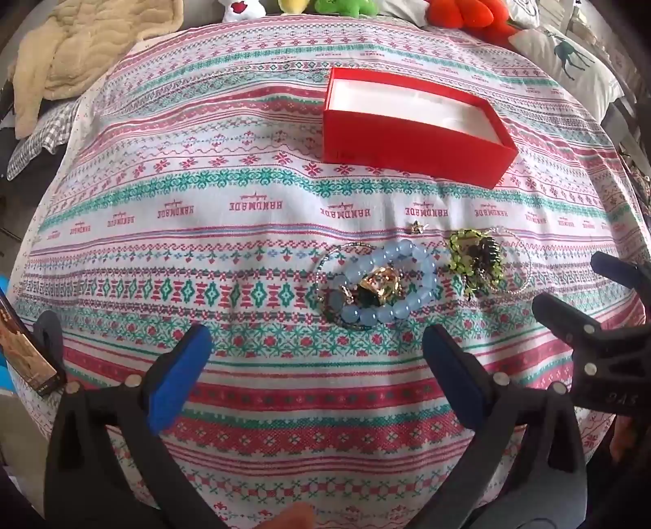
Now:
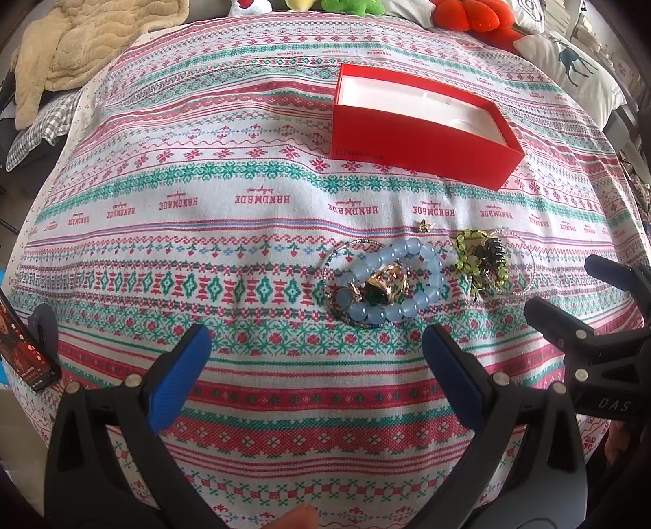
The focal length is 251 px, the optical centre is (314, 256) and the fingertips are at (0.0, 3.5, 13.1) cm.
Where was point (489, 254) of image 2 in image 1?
[483, 253]
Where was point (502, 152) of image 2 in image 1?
[495, 150]
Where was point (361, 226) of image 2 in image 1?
[353, 229]
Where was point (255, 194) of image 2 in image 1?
[249, 201]
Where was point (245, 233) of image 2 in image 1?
[239, 239]
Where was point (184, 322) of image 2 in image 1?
[182, 327]
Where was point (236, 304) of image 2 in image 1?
[232, 308]
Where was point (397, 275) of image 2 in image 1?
[390, 277]
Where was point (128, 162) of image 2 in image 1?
[126, 172]
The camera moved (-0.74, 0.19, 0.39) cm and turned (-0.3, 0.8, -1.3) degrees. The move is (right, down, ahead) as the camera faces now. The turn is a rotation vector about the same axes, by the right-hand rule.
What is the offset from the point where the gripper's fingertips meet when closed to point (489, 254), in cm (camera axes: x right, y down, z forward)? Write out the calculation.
Match in image 1: (483, 253)
Lens distortion: too large to triangulate
Estimated depth ~ 16.1 cm
Right of the camera ~ 13.6 cm
Down from the camera ~ -0.2 cm
From the fingertips = (right, down, depth) - fingertips = (13.6, -0.2, 16.1) - (0.0, 3.5, 13.1) = (13.6, -3.7, 3.0) cm
Between the fingers? no
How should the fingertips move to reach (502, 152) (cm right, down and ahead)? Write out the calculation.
Match in image 1: (495, 150)
Lens distortion: too large to triangulate
Estimated depth ~ 15.7 cm
Right of the camera ~ 16.2 cm
Down from the camera ~ -9.0 cm
From the fingertips = (right, down, depth) - fingertips = (16.2, -9.0, 15.7) - (0.0, 3.5, 13.1) = (16.2, -12.5, 2.6) cm
Between the fingers? no
